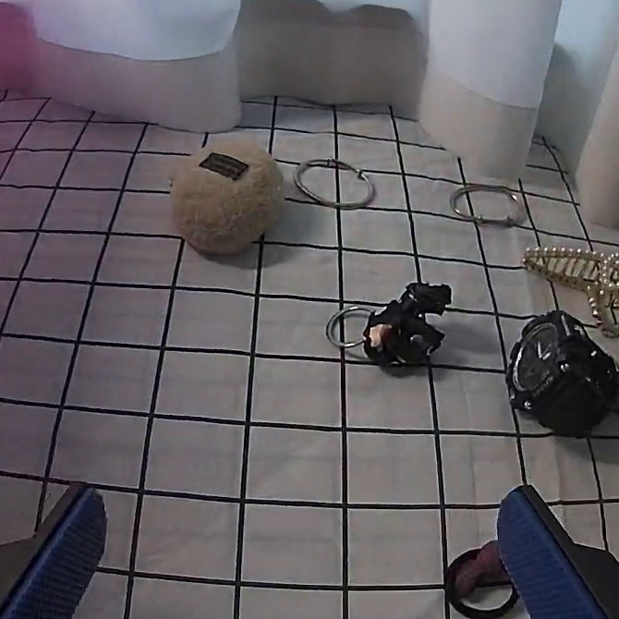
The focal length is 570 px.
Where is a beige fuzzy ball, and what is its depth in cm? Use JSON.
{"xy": [224, 200], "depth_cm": 30.4}
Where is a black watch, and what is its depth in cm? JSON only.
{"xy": [571, 379], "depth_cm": 25.1}
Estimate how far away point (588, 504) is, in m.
0.27
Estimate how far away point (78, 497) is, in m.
0.10
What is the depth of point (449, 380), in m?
0.30
